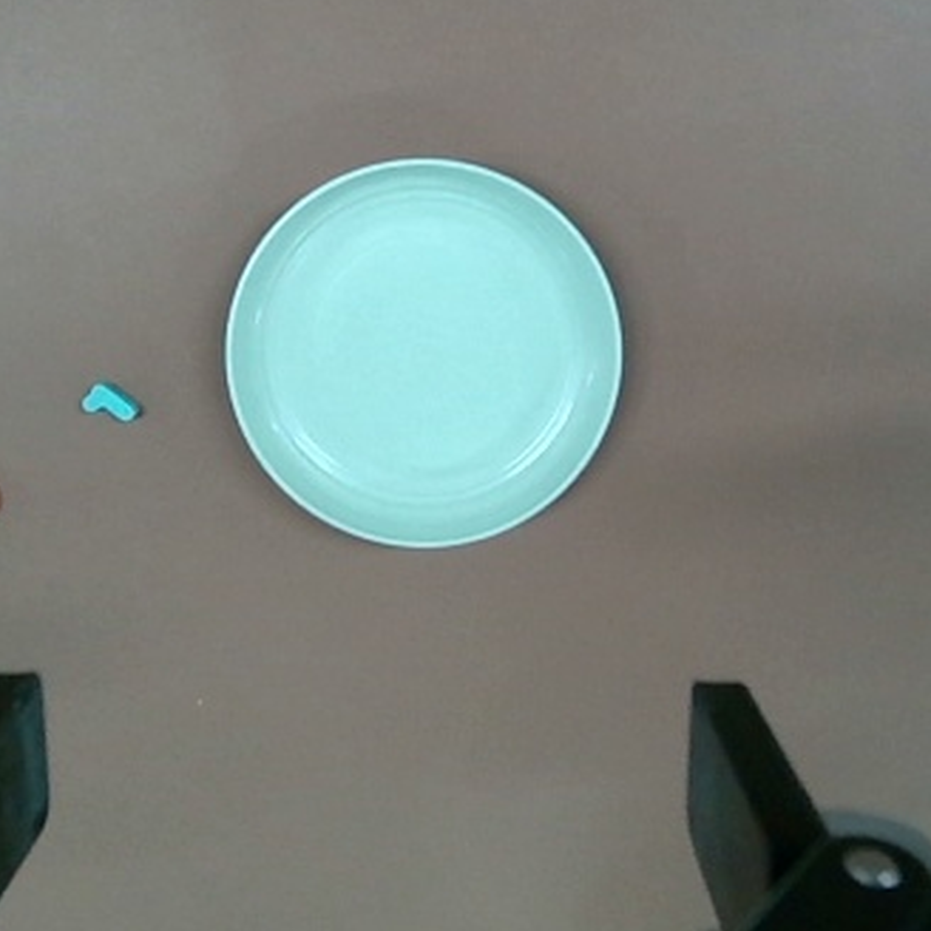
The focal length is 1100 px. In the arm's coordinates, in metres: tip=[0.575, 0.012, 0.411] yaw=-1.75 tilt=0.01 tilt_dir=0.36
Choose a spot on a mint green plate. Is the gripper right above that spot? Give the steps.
Mint green plate: pixel (427, 316)
Going straight down, the gripper lands at: (426, 336)
Gap right in the picture ≈ 0.000 m
Gap up in the picture ≈ 0.010 m
Picture right, in the arm's axes = (cos(yaw), sin(yaw)) = (cos(-1.75), sin(-1.75)) = (-0.178, -0.984)
Picture up, in the arm's axes = (-sin(yaw), cos(yaw)) = (0.984, -0.178)
Move = gap right × picture right + gap up × picture up = 0.000 × (-0.178, -0.984) + 0.010 × (0.984, -0.178) = (0.010, -0.002) m
New position = tip + move = (0.575, 0.012) + (0.010, -0.002) = (0.585, 0.010) m
Distance to move = √(0.010² + (-0.002)²) = 0.010 m
Lined up (within 0.02 m)? 0.010 < 0.02, so yes
